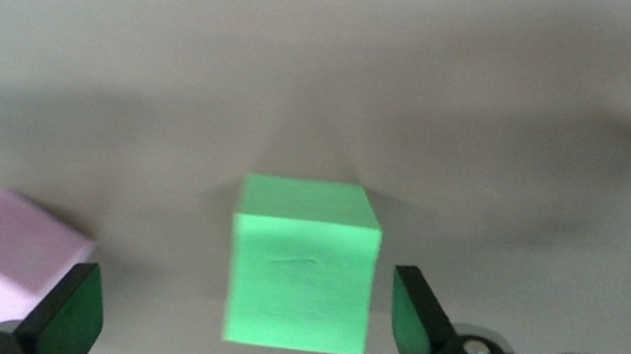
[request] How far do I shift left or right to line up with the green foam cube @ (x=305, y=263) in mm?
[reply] right 22 mm
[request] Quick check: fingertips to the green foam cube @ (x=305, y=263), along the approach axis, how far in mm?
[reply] approx. 45 mm
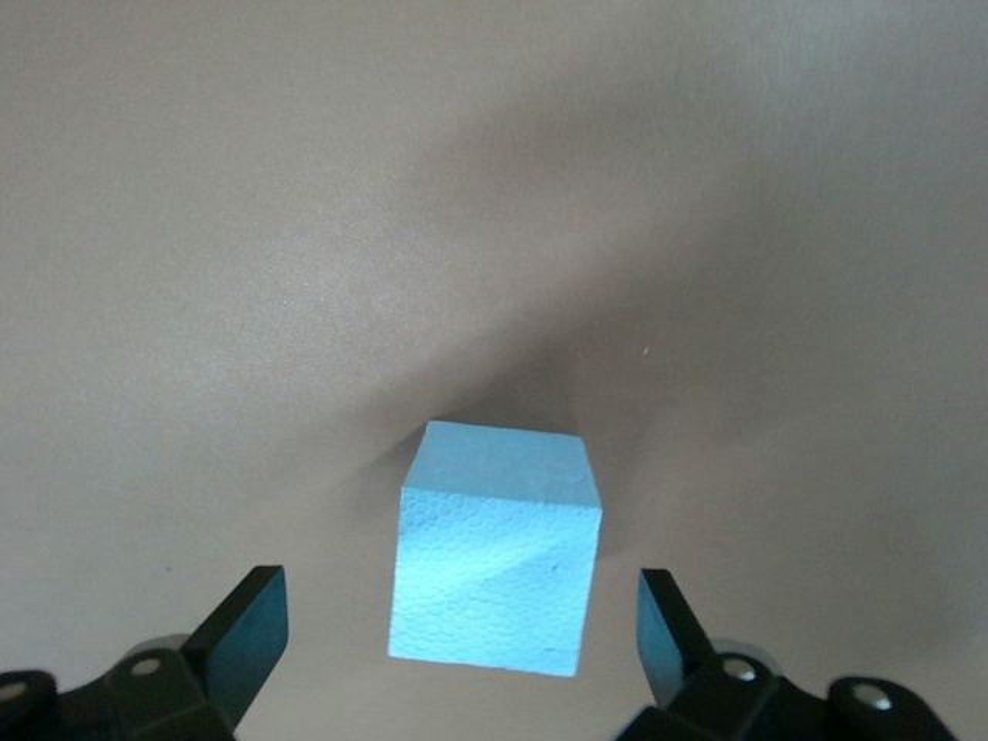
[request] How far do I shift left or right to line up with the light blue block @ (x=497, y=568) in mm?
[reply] right 10 mm
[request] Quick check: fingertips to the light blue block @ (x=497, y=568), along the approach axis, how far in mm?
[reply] approx. 16 mm
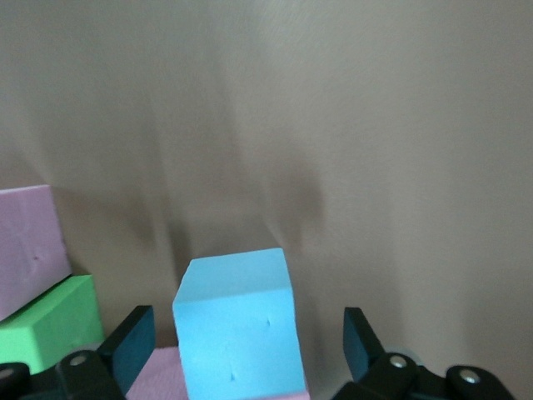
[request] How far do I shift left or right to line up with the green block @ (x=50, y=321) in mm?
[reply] left 104 mm
